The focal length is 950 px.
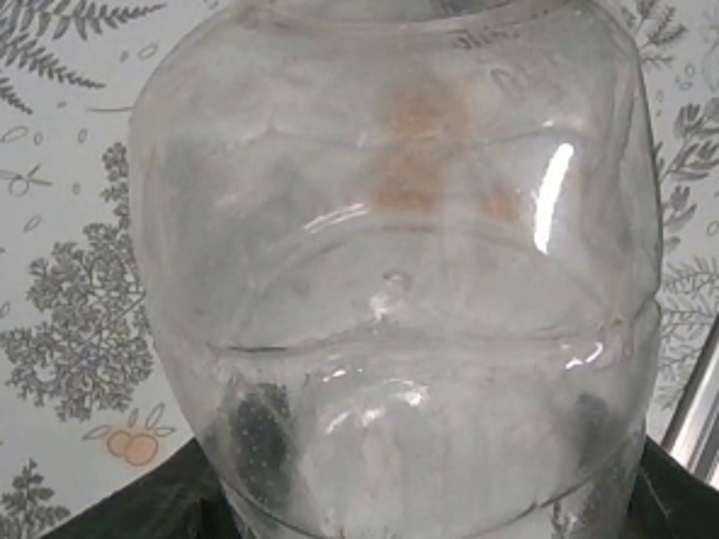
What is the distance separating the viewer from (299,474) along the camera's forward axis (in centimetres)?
8.0

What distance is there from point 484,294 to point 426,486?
0.02 m

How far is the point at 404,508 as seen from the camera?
7.9 cm

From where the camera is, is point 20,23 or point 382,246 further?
point 20,23

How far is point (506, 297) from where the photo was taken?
80mm

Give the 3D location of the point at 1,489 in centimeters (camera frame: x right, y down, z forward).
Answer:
(-11.6, 7.1, 31.4)

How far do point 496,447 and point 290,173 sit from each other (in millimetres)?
29

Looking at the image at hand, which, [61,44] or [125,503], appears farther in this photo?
[61,44]

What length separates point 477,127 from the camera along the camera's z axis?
80 mm

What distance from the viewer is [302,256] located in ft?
0.26

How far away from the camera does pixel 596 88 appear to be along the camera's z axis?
8.5 cm

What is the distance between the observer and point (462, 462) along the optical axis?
7.9 centimetres

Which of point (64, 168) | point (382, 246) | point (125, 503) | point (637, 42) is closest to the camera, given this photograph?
point (382, 246)

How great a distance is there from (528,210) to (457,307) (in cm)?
1.0

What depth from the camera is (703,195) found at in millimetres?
393

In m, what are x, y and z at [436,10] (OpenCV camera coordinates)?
(0.007, -0.023, 0.084)

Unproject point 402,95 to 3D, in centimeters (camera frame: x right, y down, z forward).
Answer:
(0.4, -1.4, 8.0)

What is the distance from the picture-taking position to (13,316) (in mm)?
334

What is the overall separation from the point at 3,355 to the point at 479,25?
0.924 ft

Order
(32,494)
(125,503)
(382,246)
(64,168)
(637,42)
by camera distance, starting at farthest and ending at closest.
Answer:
1. (637,42)
2. (64,168)
3. (32,494)
4. (125,503)
5. (382,246)

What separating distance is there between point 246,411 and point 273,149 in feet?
0.07

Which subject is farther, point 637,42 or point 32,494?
point 637,42
